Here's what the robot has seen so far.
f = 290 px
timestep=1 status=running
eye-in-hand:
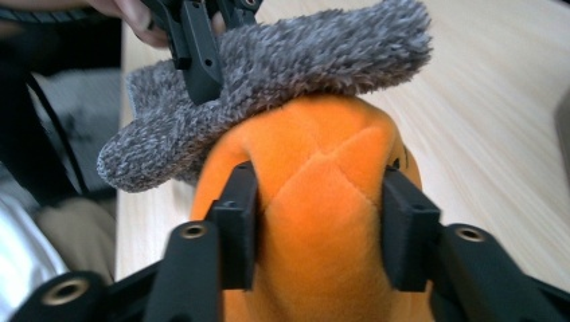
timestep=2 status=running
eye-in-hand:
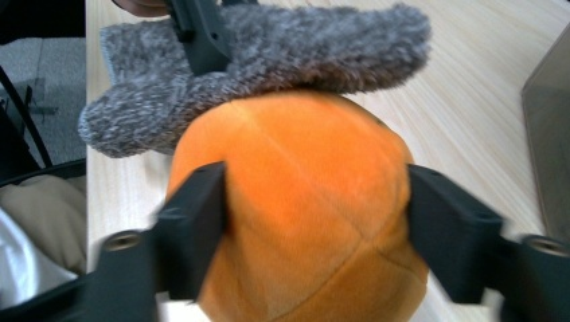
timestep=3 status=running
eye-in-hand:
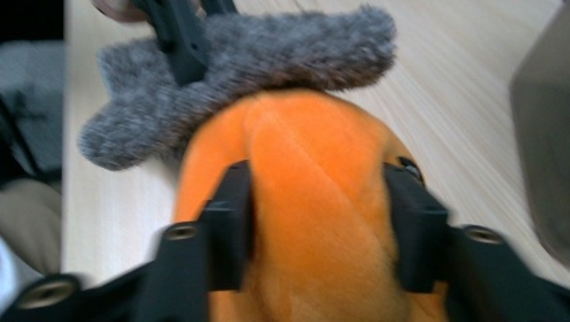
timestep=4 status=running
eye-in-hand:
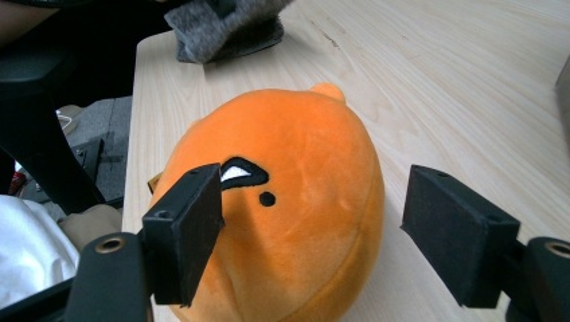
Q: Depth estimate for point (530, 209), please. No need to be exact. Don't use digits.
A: One hundred ninety-four millimetres
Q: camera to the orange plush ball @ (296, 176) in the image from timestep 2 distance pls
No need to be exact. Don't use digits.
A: Eighty-four millimetres
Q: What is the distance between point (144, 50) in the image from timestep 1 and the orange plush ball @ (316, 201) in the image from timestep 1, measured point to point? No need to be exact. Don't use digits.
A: Three hundred eighty-nine millimetres
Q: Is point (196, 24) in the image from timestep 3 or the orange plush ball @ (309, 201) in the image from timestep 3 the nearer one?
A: The orange plush ball @ (309, 201) in the image from timestep 3
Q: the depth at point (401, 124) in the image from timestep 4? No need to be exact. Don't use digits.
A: Two hundred sixty-five millimetres
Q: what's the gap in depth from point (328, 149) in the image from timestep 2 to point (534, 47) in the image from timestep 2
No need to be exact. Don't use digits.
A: Two hundred forty-three millimetres
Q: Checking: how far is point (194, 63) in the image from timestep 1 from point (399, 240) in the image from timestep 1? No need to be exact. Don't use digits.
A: Ninety-nine millimetres
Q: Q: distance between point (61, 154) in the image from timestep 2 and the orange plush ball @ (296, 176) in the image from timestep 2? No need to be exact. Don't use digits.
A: One thousand two hundred thirty-six millimetres
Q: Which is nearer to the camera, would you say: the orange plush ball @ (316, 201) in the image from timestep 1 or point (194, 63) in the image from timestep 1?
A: The orange plush ball @ (316, 201) in the image from timestep 1
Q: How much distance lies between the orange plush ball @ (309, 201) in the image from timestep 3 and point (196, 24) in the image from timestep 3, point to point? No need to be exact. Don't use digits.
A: Ninety-one millimetres
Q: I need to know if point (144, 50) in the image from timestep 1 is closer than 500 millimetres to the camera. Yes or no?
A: Yes
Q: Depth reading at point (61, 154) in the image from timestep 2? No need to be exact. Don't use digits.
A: One thousand twenty-nine millimetres
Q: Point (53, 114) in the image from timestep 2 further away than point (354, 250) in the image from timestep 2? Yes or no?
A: Yes
